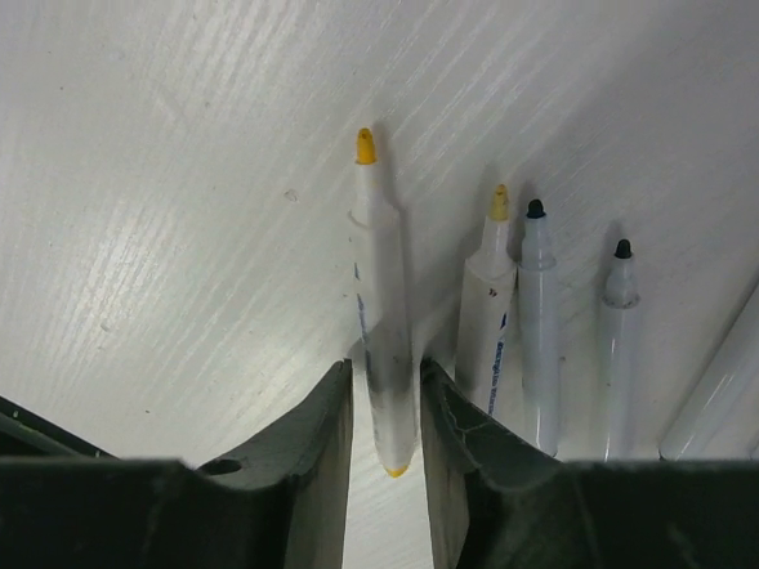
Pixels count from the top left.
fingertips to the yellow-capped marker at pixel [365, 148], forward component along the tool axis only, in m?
Approximately 0.015 m.
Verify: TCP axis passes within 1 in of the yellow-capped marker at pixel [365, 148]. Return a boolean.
False
